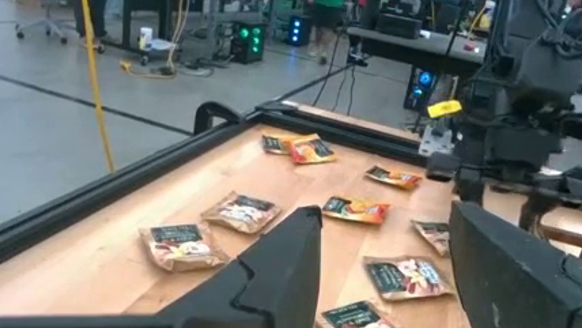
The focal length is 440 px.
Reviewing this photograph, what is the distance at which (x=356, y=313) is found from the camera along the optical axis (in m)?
0.362

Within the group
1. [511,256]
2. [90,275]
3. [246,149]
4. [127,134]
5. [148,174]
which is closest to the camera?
[511,256]

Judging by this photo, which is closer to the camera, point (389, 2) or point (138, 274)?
point (138, 274)

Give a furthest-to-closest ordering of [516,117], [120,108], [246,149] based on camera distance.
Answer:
1. [120,108]
2. [246,149]
3. [516,117]

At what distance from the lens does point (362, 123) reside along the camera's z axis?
85.0 cm

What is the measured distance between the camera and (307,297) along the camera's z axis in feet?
0.289

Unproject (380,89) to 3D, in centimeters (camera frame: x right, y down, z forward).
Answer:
(87.6, -73.2, 421.6)

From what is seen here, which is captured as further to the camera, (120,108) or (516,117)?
(120,108)

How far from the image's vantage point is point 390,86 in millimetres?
4416

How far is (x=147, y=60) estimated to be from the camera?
4411 millimetres

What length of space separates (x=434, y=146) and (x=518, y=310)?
0.694m

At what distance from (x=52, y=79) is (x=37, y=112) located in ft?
2.481

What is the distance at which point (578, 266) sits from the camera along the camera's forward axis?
66 mm

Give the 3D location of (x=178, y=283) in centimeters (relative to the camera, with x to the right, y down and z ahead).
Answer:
(-9.0, 9.7, 37.9)

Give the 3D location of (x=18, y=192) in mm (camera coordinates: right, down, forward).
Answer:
(-1180, 120, 2064)

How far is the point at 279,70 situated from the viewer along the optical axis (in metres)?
5.037

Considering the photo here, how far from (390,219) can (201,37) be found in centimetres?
480.1

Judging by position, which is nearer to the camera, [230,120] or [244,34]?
[230,120]

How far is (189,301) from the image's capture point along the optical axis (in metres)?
0.065

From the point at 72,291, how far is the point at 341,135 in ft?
1.578

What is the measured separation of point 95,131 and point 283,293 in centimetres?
298.7

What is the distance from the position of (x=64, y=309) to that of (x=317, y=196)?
29.7cm

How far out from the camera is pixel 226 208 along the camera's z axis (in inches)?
19.61
